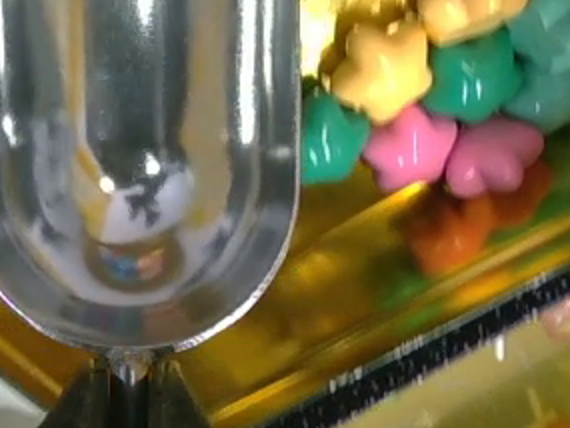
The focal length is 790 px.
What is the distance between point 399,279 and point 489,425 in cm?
13.1

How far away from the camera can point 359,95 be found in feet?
0.612

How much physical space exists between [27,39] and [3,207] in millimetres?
28

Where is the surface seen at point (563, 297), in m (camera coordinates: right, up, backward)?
(0.062, -0.019, -0.186)

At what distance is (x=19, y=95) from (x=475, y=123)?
115 mm

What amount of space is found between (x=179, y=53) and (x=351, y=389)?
0.314ft

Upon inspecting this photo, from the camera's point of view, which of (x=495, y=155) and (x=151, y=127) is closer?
(x=151, y=127)

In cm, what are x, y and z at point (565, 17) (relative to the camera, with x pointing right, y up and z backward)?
(5.9, 4.2, -18.2)

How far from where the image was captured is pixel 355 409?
0.189m

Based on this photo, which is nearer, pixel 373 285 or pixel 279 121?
pixel 279 121

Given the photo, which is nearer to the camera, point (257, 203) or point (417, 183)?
point (257, 203)

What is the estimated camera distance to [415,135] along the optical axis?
19.5cm

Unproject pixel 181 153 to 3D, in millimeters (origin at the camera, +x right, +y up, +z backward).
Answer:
(-18, 10, -133)

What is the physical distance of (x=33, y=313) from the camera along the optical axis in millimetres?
126

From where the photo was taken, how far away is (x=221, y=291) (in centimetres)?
13.3

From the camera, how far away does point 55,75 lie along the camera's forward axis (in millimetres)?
128

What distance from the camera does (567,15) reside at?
0.597 feet

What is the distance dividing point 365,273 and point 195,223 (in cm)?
7.5

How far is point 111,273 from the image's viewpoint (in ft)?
0.427

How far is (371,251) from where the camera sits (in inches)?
8.02

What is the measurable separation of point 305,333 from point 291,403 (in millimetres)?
17
